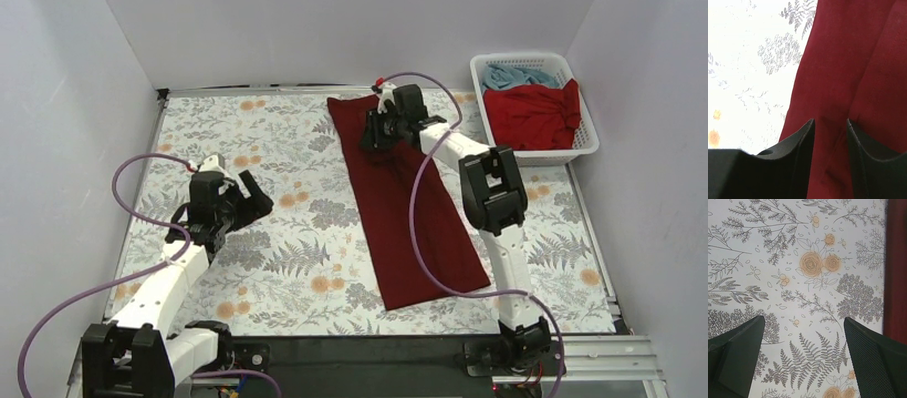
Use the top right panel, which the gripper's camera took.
The lateral move that lines the hand up with the maroon cloth at (885, 62) is 5 centimeters to the right.
Looking down the gripper's axis, the fingertips are behind the maroon cloth at (885, 62) by 4 centimeters.
